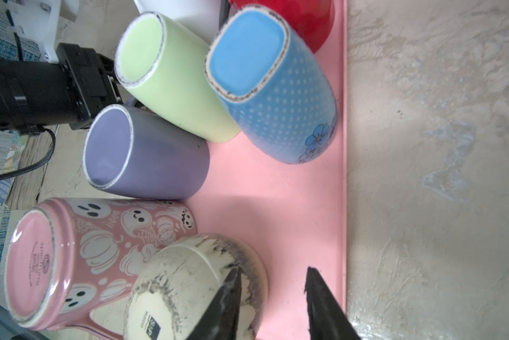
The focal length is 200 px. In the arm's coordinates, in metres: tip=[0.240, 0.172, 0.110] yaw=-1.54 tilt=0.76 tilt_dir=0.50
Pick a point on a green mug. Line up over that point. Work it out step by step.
Green mug: pixel (160, 54)
Where the gripper would land: (311, 249)
Error right in the picture: about -0.085 m
Error up in the picture: about 0.139 m
Picture right, in the arm's axes = (cos(yaw), sin(yaw)) = (cos(-1.54), sin(-1.54)) = (0.031, -1.000)
Picture up, in the arm's axes = (-sin(yaw), cos(yaw)) = (1.000, 0.031)
Move = error right * picture right + error up * picture up = -0.085 * (0.031, -1.000) + 0.139 * (1.000, 0.031) = (0.136, 0.089) m
Target = tip + move = (0.240, 0.172) + (0.136, 0.089) = (0.376, 0.261) m
Length of the move = sqrt(0.136^2 + 0.089^2) = 0.163 m
Lined up before the move (within 0.02 m)? 0.163 >= 0.02, so no
